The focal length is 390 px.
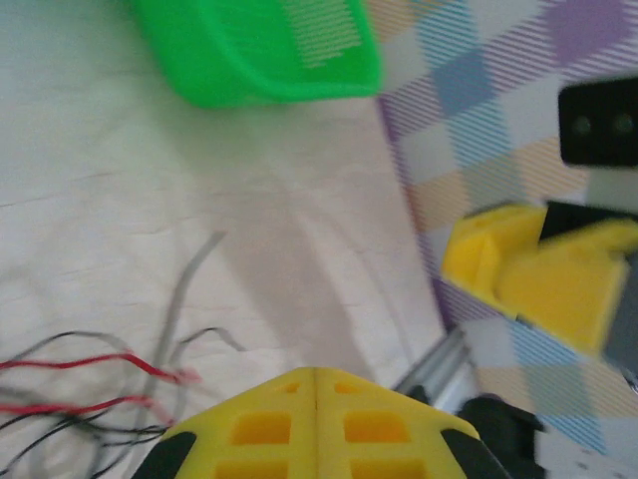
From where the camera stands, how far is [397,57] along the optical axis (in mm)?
697

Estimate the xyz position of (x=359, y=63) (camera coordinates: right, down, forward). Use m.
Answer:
(0.052, -0.200, 0.441)

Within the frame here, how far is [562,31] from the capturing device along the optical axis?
1.815 ft

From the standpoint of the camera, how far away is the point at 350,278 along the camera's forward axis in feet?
1.537

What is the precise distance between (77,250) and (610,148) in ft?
0.977

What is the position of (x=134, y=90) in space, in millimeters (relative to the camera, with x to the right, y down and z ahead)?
(-139, -117, 302)

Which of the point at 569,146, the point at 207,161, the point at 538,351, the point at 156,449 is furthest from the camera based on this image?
the point at 538,351

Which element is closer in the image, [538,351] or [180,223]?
[180,223]

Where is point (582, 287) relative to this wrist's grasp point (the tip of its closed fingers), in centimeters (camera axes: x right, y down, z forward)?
(8.8, -2.0, 3.5)

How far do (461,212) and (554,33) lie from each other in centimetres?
29.1

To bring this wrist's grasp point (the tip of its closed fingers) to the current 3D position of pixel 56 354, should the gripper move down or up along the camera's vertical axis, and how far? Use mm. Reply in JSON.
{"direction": "down", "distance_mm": 30}

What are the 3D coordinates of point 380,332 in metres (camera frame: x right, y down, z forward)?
(0.084, 0.115, 0.492)

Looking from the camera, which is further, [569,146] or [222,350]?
[222,350]

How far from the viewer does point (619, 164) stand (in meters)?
0.180

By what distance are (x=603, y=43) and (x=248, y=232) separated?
0.552 m

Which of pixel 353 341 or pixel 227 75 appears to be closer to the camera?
pixel 227 75

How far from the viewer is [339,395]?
76 mm

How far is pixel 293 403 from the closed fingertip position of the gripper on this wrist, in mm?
21

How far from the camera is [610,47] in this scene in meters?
0.526

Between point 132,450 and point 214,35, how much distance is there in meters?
0.264

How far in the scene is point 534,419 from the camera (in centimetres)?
37.3

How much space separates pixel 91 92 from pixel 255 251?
17.8 cm

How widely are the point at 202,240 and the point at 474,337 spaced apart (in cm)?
56.1

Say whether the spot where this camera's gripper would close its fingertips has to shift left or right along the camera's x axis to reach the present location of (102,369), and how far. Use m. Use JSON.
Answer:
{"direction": "left", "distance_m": 0.131}

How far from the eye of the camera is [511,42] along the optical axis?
59.1 centimetres

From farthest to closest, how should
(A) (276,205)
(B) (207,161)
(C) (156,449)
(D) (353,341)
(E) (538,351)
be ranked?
(E) (538,351)
(D) (353,341)
(A) (276,205)
(B) (207,161)
(C) (156,449)

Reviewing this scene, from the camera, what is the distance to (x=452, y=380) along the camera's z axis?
62.1 cm
